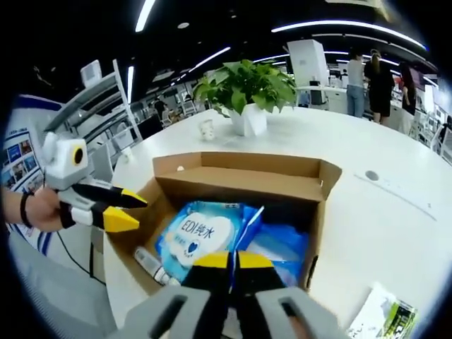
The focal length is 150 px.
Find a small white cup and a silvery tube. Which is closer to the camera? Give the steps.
Small white cup: at (205, 128), depth ≈ 60.4 cm
Silvery tube: at (148, 264), depth ≈ 17.8 cm
Comparison: 17.8 < 60.4
Closer: silvery tube
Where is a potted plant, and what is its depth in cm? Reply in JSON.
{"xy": [247, 92], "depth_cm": 42.5}
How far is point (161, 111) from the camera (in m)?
4.54
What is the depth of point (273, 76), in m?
0.38
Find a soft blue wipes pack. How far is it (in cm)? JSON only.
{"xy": [198, 236], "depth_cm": 15.6}
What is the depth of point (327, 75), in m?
3.48
